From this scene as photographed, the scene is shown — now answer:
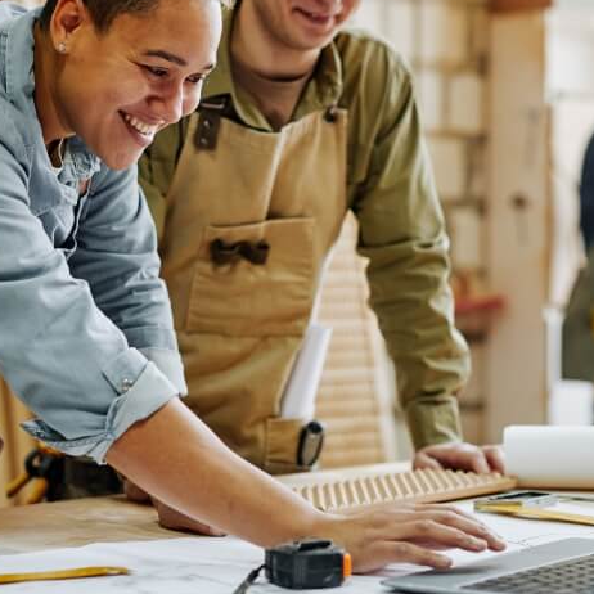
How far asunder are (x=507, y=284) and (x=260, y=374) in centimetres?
288

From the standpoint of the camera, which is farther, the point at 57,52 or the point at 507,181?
the point at 507,181

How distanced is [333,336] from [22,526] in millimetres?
2172

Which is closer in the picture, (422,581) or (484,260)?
(422,581)

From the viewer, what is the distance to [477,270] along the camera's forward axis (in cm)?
482

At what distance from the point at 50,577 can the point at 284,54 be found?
1.01 m

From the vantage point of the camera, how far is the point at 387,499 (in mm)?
1593

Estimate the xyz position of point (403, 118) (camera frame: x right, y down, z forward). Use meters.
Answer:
(0.16, -0.27, 2.11)

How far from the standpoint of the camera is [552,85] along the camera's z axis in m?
4.90

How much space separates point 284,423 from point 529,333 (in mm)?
2807

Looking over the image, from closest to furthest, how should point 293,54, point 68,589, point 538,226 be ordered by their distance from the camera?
point 68,589
point 293,54
point 538,226

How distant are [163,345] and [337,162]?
1.87ft

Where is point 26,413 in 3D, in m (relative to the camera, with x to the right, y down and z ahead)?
(-0.58, 0.25, 3.03)

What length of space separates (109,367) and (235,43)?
907mm

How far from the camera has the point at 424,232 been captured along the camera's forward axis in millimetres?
2133

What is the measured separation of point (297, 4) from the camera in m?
1.92

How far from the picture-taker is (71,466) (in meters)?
1.96

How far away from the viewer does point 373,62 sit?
210 cm

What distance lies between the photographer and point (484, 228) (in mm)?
4836

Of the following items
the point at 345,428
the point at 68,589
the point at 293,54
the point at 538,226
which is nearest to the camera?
the point at 68,589

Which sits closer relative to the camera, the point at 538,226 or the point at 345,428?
the point at 345,428

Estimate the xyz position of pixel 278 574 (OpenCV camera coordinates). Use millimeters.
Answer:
(-15, 225, 1156)

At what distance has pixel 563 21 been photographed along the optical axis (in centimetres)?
472
